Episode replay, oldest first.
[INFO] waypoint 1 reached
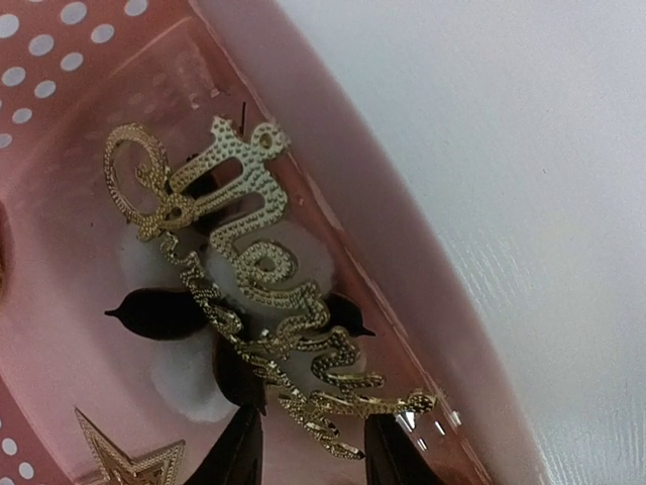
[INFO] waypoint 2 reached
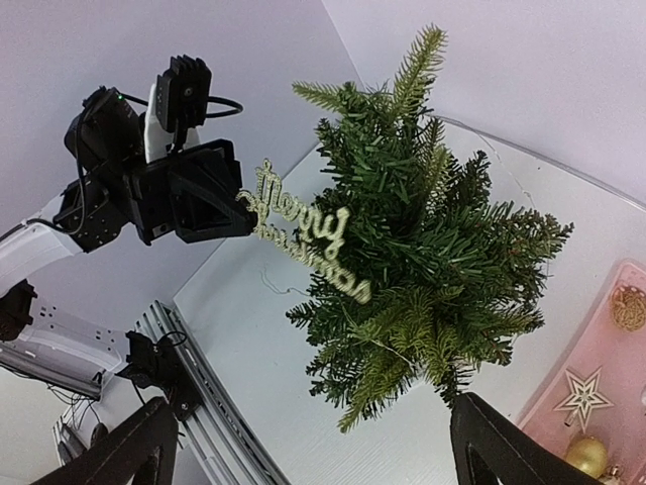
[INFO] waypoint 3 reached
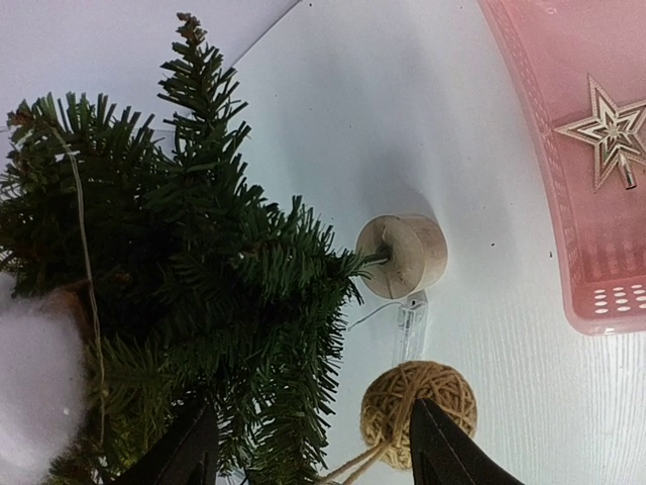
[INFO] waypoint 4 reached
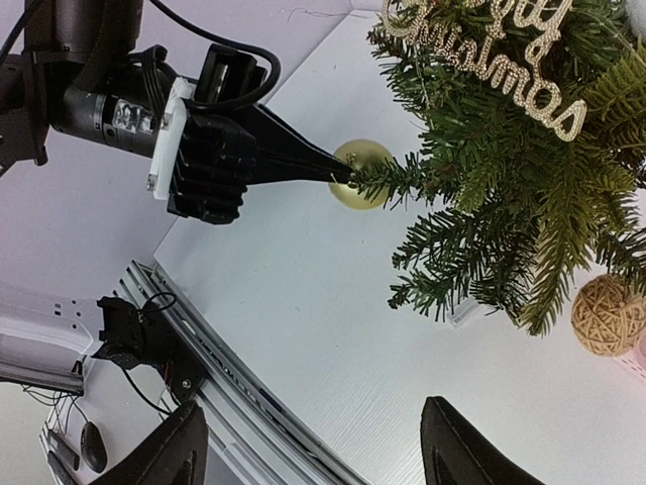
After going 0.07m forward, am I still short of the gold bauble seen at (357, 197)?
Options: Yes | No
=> Yes
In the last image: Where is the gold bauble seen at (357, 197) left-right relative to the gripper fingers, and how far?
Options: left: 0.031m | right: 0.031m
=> right: 0.031m
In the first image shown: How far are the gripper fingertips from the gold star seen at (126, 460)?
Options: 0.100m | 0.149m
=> 0.100m
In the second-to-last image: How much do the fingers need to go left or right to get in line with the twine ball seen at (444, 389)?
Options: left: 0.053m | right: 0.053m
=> right: 0.053m
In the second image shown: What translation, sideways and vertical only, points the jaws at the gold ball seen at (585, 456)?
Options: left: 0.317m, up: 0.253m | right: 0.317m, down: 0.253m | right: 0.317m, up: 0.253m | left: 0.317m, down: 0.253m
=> right: 0.317m, down: 0.253m
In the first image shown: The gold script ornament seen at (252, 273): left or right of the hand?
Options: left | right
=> left
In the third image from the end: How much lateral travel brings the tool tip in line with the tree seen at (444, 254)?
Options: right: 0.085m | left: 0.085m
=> right: 0.085m
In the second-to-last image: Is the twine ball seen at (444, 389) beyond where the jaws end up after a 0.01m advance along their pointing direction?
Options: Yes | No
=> Yes
